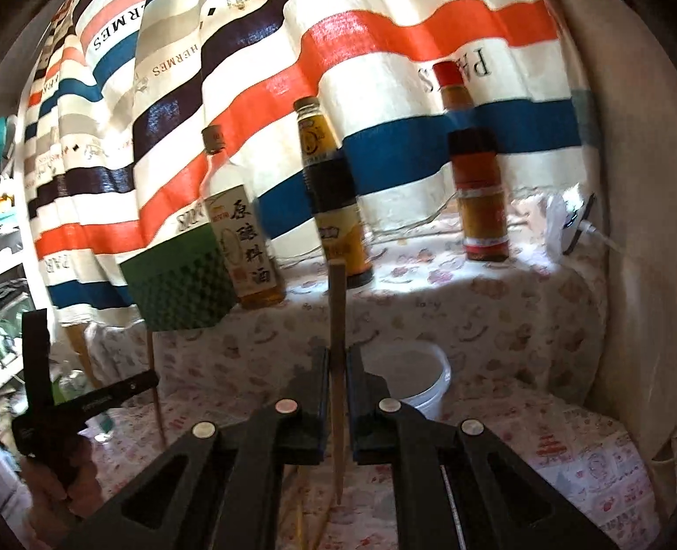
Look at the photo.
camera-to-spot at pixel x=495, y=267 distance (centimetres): 27.3
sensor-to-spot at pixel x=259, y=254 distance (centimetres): 32.9
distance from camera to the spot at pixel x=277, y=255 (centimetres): 39.0
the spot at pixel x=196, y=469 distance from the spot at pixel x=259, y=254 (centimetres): 30.1
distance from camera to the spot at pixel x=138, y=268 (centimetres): 32.3
